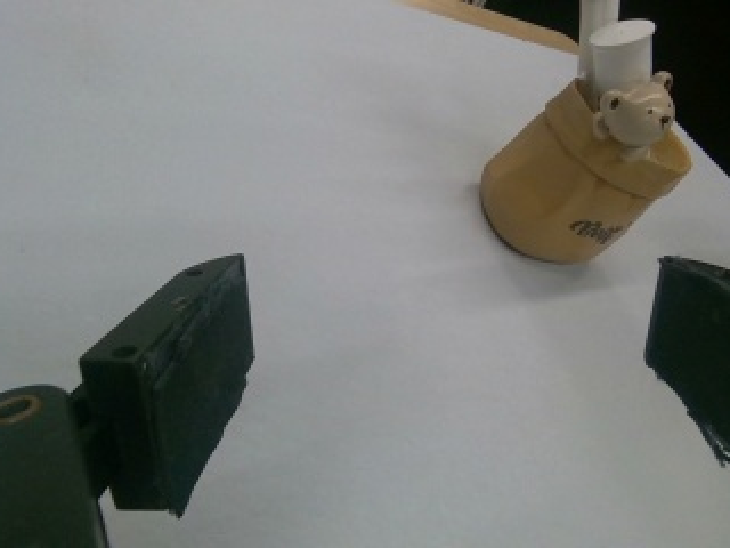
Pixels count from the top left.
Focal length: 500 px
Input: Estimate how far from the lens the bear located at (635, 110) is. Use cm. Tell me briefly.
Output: 19.8 centimeters.
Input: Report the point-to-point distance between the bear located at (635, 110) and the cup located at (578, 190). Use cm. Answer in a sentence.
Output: The distance is about 4.5 centimeters.
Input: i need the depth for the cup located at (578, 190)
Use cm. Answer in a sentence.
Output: It's 23.2 centimeters away.
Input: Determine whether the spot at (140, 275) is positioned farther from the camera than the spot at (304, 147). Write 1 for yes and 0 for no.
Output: 0
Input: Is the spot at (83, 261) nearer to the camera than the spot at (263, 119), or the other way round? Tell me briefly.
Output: Going with the spot at (83, 261).
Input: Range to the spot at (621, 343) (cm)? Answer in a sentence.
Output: The camera is 25.6 centimeters from the spot at (621, 343).
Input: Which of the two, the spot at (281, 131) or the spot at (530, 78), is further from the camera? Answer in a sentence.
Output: The spot at (530, 78) is more distant.
